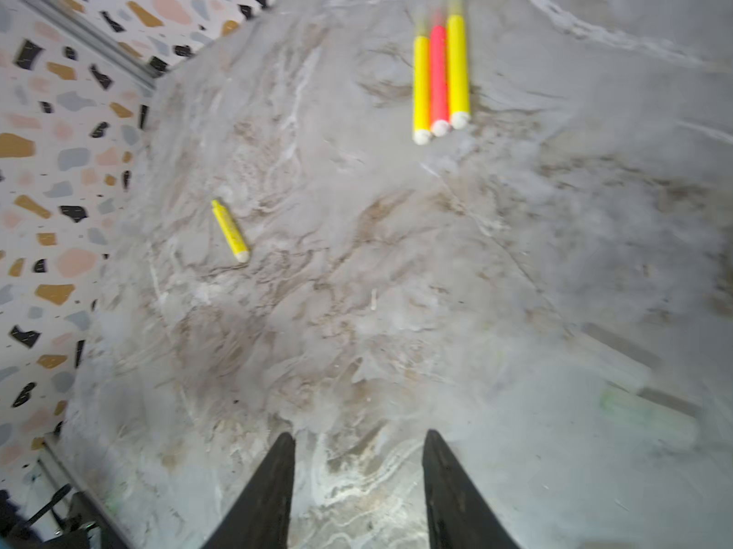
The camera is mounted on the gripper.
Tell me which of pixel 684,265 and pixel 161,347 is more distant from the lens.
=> pixel 161,347
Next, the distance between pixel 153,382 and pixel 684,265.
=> 0.551 metres
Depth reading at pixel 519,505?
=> 0.188 metres
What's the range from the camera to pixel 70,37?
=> 0.583 metres
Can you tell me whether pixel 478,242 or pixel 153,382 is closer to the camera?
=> pixel 478,242
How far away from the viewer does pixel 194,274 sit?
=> 0.422 metres
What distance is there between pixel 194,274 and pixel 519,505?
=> 0.425 metres
